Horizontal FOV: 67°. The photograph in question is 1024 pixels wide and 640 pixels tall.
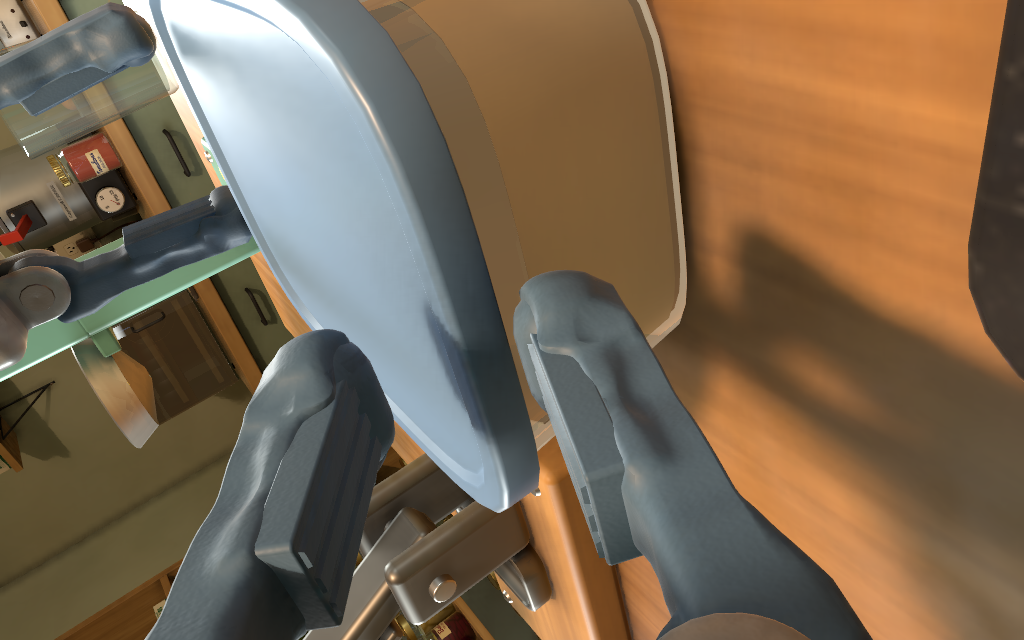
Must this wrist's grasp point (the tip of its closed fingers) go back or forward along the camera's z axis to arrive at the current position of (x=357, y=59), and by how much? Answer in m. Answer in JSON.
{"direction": "back", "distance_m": 0.018}

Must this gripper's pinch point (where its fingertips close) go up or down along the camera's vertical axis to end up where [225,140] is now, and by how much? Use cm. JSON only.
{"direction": "up", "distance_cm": 5.5}

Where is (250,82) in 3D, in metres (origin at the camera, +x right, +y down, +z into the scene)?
(-0.052, -0.048, 0.154)

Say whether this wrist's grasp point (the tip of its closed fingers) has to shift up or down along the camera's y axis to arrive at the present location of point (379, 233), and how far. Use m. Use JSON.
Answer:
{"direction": "up", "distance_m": 0.022}

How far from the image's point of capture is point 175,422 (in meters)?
2.620

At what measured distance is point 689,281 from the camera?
16.9cm

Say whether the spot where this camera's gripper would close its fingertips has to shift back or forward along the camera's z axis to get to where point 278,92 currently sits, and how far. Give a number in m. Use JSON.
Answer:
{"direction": "forward", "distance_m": 0.018}

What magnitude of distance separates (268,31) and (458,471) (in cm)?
9.8

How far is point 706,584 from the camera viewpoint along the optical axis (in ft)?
0.235

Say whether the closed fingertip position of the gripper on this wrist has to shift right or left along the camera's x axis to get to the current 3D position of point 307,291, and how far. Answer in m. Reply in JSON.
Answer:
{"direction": "left", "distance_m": 0.049}

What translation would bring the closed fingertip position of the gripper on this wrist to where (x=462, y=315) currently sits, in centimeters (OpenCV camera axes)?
(0.2, -0.7, -0.2)

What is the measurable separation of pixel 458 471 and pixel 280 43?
96 mm

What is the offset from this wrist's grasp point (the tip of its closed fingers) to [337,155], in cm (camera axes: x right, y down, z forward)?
(-2.0, -3.5, 0.8)

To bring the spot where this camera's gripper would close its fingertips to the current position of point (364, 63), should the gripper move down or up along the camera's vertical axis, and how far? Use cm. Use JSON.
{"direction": "up", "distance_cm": 4.1}

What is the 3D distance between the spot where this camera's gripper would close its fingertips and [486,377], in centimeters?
0.9

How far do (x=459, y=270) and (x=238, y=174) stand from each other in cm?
12.8

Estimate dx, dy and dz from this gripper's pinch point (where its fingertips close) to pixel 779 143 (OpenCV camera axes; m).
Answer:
(0.054, -0.036, 0.006)

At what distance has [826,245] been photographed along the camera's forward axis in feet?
0.430

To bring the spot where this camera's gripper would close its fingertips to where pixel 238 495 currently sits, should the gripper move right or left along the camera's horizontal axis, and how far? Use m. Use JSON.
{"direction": "left", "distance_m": 0.026}

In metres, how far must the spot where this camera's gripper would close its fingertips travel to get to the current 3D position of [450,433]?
0.047
